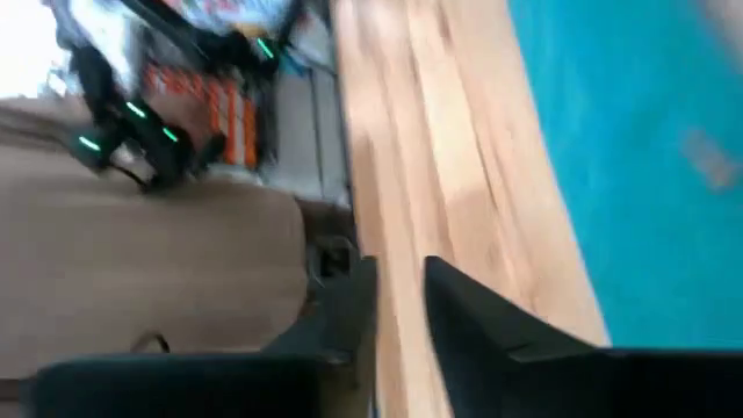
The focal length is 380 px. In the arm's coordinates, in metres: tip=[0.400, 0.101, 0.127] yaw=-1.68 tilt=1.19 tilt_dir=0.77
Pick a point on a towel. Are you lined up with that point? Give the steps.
Towel: at (627, 151)
Spot straight below the gripper: (645, 289)
Offset right in the image ≈ 0.005 m, ignoring height (the point only appears left of the landing spot because of the viewpoint)
Offset up in the image ≈ 0.063 m
Image right, in the arm's axes = (cos(yaw), sin(yaw)) = (cos(-1.68), sin(-1.68)) = (-0.109, -0.994)
Image up, in the arm's axes = (-sin(yaw), cos(yaw)) = (0.994, -0.109)
Move = offset right × image right + offset up × image up = 0.005 × (-0.109, -0.994) + 0.063 × (0.994, -0.109) = (0.062, -0.012) m
Goal = tip + move = (0.400, 0.101) + (0.062, -0.012) = (0.462, 0.089) m
Length of the move = √(0.062² + (-0.012)²) = 0.063 m
Lined up (within 0.02 m)? 0.063 ≥ 0.02, so no
